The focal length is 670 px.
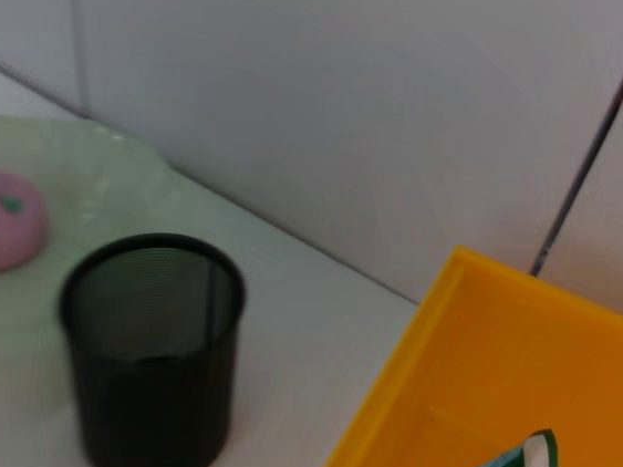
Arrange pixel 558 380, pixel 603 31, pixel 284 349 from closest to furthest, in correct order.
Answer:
pixel 603 31 < pixel 558 380 < pixel 284 349

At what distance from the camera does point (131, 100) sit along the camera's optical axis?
1.743 feet

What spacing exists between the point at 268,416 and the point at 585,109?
23.3cm

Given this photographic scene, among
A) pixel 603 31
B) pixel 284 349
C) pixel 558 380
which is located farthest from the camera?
pixel 284 349

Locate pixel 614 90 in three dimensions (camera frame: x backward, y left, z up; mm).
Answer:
(-309, -140, 66)

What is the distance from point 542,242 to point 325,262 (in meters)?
0.161

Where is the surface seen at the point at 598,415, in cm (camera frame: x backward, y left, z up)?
(-35.3, -15.1, -9.6)

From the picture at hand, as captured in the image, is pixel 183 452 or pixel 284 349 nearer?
pixel 183 452

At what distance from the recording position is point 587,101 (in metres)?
0.319

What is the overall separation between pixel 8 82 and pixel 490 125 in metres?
0.454

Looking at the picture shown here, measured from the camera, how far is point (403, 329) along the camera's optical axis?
442 millimetres

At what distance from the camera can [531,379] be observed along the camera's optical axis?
35.7 cm

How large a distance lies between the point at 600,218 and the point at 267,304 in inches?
8.32

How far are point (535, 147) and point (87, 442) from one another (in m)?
0.267

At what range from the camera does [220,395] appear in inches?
12.66

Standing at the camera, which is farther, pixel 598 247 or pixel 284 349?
pixel 284 349

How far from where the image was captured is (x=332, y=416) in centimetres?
38.4

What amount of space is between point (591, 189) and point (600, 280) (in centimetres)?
5.6

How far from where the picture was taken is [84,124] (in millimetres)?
481

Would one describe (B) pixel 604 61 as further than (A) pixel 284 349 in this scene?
No

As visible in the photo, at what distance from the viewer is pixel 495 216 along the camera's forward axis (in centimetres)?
38.4

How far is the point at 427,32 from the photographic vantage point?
13.78 inches

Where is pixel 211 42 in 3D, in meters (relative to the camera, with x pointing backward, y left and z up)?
(-0.448, 0.066, 0.127)
